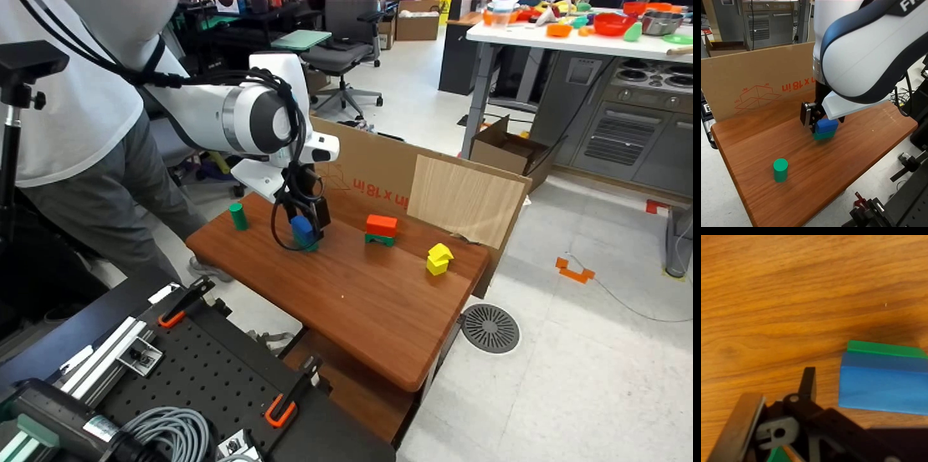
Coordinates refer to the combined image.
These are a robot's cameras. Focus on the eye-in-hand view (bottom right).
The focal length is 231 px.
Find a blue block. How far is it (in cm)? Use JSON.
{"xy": [889, 389], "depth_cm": 15.3}
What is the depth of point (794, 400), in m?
0.11
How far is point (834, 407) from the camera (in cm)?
21.8
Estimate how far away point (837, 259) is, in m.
0.18
